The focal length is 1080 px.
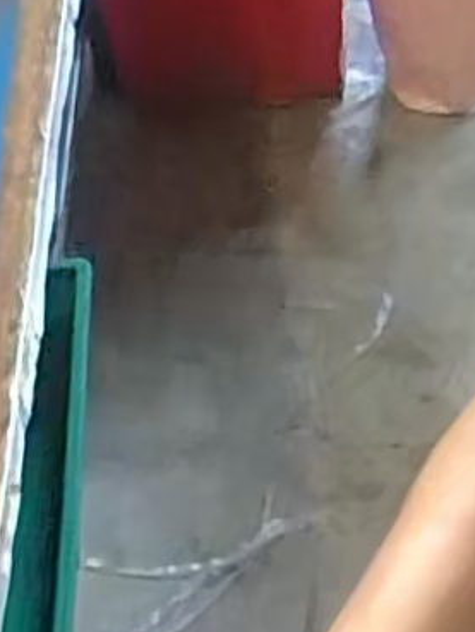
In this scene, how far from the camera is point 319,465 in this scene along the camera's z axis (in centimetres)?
136.3

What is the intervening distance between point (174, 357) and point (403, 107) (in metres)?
0.656

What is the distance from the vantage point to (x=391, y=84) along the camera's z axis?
1798 millimetres

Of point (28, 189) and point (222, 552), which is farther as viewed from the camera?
point (222, 552)

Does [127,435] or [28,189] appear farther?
[127,435]

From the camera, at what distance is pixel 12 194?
666 millimetres

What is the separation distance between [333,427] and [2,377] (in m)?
0.852

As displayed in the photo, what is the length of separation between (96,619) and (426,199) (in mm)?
763

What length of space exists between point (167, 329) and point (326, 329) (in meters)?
0.220

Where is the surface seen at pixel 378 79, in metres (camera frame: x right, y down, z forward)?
(0.248, -0.417, 1.889)

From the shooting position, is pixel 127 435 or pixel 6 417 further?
pixel 127 435

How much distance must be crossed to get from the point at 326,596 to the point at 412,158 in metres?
0.756

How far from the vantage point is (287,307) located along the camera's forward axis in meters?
1.517

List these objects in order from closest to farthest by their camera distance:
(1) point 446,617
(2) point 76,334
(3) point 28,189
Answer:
(1) point 446,617 → (3) point 28,189 → (2) point 76,334

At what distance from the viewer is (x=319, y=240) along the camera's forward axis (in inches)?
65.06

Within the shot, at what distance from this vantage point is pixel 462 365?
4.807 feet

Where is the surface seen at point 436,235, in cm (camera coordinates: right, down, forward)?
(29.3, -11.9, 157.2)

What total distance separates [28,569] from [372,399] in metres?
0.484

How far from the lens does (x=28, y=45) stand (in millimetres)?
767

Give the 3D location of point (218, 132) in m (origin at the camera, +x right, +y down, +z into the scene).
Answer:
(-0.032, -0.321, 1.897)

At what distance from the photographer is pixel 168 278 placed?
160.1cm

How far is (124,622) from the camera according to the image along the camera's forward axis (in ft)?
4.152

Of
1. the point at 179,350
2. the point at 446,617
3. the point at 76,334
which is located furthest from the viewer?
the point at 179,350
